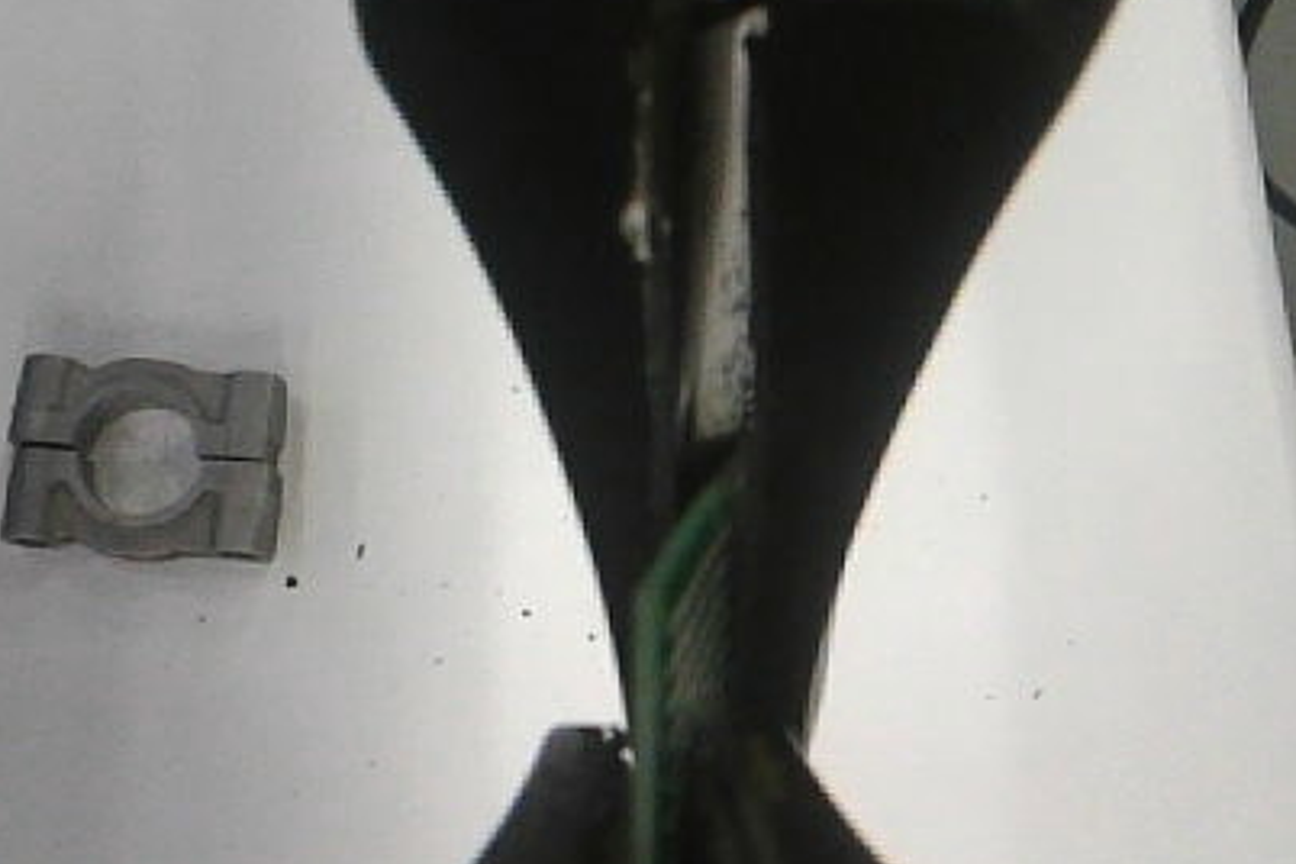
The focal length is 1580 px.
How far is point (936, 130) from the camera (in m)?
0.101
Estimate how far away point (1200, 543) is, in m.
0.324
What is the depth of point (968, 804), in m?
0.311
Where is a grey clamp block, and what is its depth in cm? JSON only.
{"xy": [227, 514], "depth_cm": 31.1}
